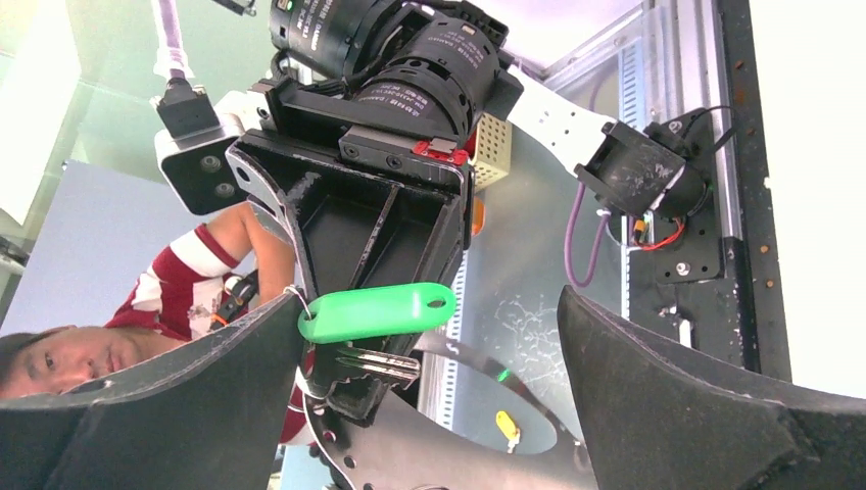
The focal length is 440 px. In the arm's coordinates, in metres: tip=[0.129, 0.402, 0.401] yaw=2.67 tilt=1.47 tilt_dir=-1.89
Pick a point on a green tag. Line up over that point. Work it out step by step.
Green tag: at (406, 308)
Going straight down, the gripper lands at: (853, 399)
Error right in the image ≈ 0.020 m (measured in the arm's xy plane; from this camera angle, the point appears left of the landing spot)
Error up in the image ≈ -0.015 m (measured in the arm's xy plane; from this camera angle, the point appears above the landing spot)
Image right, in the arm's axes = (cos(yaw), sin(yaw)) = (cos(2.67), sin(2.67)) = (-0.891, 0.454)
Image up, in the arm's axes = (-sin(yaw), cos(yaw)) = (-0.454, -0.891)
Move = error right × image right + error up × image up = 0.020 × (-0.891, 0.454) + (-0.015) × (-0.454, -0.891) = (-0.011, 0.022) m
New position = tip + move = (0.129, 0.402) + (-0.011, 0.022) = (0.118, 0.424) m
Distance to move = √((-0.011)² + 0.022²) = 0.025 m
Already lined up (within 0.02 m)? 0.025 ≥ 0.02, so no
